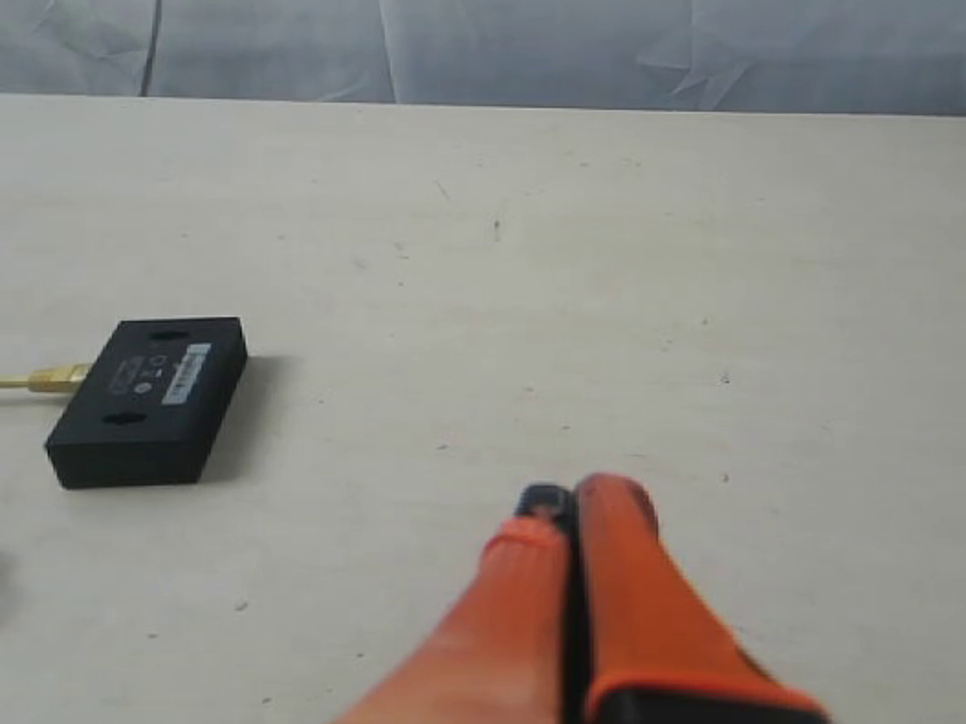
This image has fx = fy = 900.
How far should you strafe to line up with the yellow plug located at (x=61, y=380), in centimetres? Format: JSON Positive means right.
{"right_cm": -21.9}

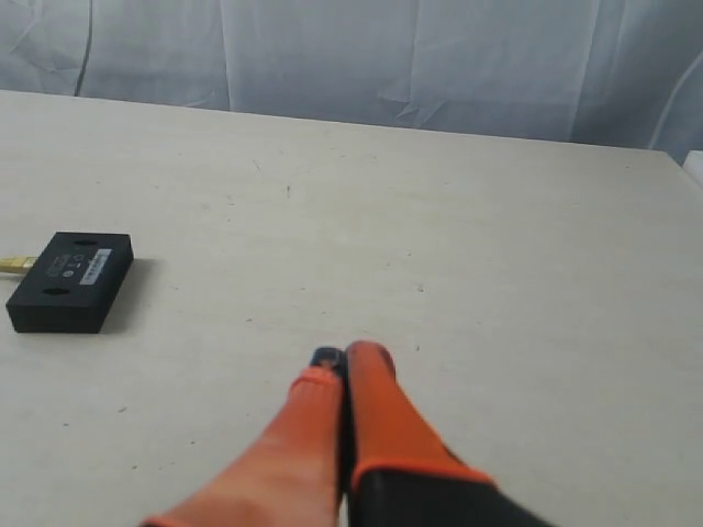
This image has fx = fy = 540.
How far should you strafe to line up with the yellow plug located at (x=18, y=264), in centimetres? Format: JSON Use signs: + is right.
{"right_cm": -23.0}

